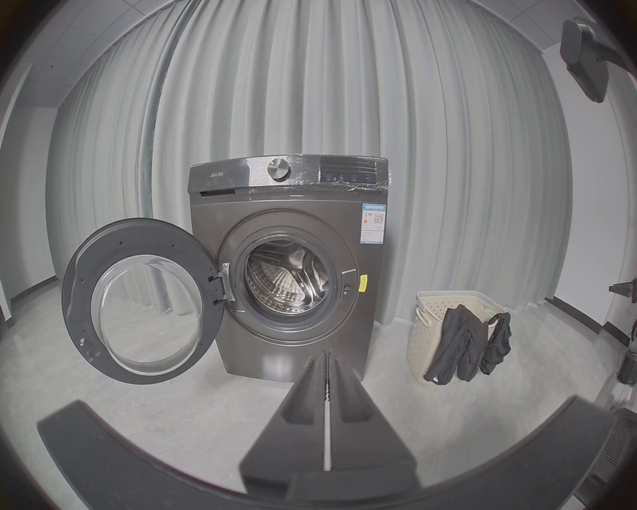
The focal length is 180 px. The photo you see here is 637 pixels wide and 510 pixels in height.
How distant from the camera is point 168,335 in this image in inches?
33.77

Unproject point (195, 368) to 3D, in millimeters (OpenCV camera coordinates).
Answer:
(-595, 543, 675)

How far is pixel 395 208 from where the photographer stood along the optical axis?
88.4 cm

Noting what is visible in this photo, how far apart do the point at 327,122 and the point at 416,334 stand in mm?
1101

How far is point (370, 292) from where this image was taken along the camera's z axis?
539 millimetres

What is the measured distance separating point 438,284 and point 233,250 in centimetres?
115.3

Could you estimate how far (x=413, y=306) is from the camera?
103.5 centimetres

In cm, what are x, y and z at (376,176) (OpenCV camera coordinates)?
(15.4, -21.2, 44.7)

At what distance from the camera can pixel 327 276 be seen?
0.538 metres

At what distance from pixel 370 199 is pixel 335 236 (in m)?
0.141

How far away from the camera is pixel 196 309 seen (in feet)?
1.259

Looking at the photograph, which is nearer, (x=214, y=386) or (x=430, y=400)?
(x=430, y=400)

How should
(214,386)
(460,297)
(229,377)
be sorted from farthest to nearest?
1. (460,297)
2. (229,377)
3. (214,386)

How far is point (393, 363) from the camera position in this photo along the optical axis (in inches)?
29.76

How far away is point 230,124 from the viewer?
848 millimetres

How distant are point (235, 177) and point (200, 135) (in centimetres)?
76.3

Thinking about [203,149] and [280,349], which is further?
[203,149]

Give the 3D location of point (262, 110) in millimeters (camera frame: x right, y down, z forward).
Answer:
(-315, -802, 820)

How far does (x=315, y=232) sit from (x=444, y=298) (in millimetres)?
711

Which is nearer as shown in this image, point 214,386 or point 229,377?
point 214,386

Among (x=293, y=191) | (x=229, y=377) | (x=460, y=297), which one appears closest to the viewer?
(x=293, y=191)

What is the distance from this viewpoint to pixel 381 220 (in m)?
0.482

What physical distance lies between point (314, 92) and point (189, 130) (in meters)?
0.745
